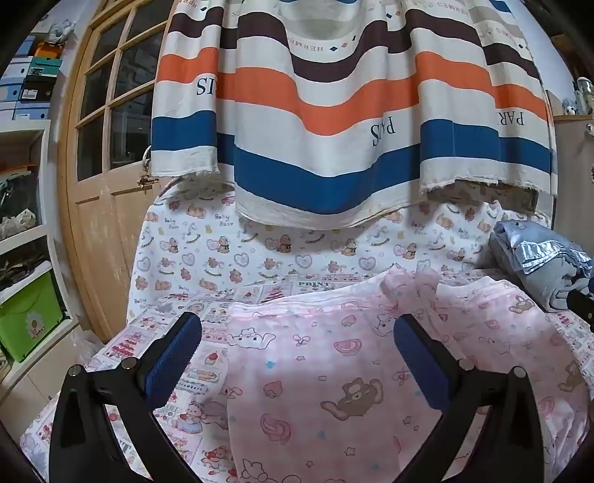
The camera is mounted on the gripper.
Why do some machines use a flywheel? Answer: A flywheel stores rotational energy and helps keep the machine's speed steady.
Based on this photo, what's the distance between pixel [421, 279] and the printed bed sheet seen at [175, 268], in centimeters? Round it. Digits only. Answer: 51
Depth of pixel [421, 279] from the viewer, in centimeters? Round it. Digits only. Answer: 30
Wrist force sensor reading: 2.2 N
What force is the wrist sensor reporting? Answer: 2.2 N
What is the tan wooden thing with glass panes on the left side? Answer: Door
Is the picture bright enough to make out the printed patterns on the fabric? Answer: Yes, it's well lit
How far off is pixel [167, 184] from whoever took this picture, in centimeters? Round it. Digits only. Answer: 52
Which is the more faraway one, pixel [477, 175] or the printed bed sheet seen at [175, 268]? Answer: printed bed sheet seen at [175, 268]
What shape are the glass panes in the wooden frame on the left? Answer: Roughly rectangular
